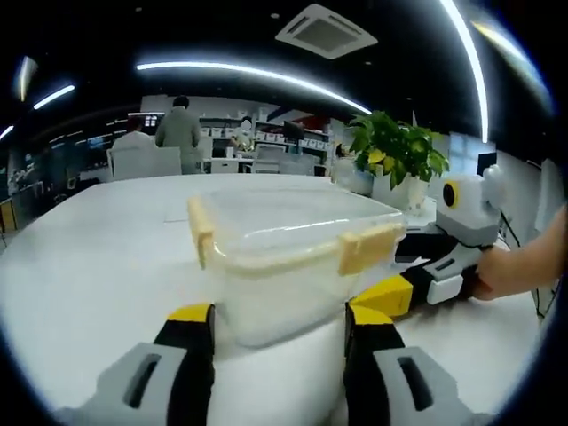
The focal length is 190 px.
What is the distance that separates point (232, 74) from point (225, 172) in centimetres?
296.0

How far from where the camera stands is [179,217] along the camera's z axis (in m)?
0.280

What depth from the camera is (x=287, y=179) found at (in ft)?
2.608

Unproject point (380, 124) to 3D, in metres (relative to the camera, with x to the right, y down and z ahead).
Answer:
(0.294, -0.284, 0.452)

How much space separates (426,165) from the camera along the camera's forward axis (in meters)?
0.449

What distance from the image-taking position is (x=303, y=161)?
2552mm

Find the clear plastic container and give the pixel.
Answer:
(284, 265)

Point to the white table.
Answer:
(89, 265)

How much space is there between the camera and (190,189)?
1.582ft

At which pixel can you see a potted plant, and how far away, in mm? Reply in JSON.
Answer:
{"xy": [398, 155], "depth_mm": 461}

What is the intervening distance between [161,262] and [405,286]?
8.69 inches

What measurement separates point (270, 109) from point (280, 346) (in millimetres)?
6358

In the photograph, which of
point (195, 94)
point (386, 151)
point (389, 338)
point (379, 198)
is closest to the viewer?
point (389, 338)

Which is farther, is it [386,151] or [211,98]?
[211,98]

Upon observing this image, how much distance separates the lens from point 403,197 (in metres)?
0.507

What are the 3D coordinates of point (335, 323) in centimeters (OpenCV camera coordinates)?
(3.9, 7.6, 11.9)

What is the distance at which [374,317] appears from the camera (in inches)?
3.34

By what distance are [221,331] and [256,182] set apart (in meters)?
0.601

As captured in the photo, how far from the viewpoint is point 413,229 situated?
19.1cm

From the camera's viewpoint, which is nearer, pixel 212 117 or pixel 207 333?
pixel 207 333
